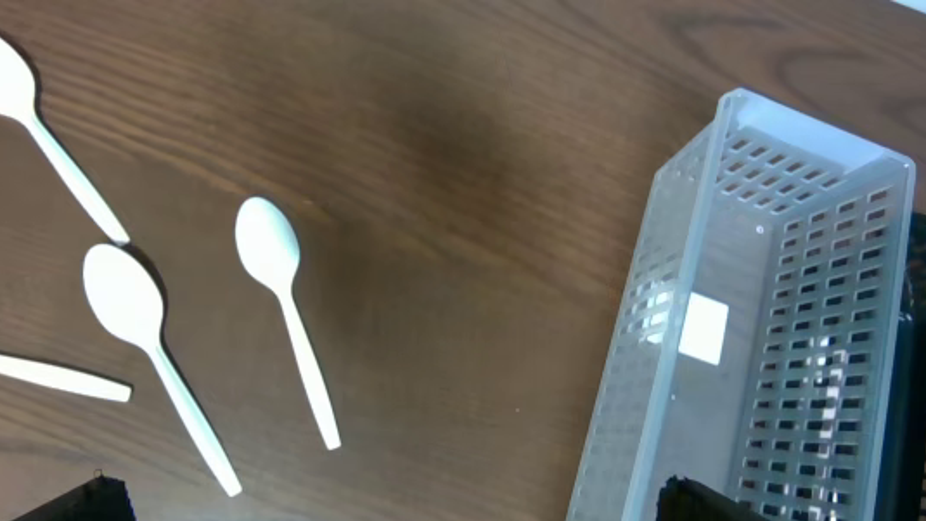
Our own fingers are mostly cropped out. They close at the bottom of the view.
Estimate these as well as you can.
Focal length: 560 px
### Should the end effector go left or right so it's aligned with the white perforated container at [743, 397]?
right

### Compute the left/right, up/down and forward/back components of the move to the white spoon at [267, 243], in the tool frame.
left: 8cm, down: 5cm and forward: 27cm

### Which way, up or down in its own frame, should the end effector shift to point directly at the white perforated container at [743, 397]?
down

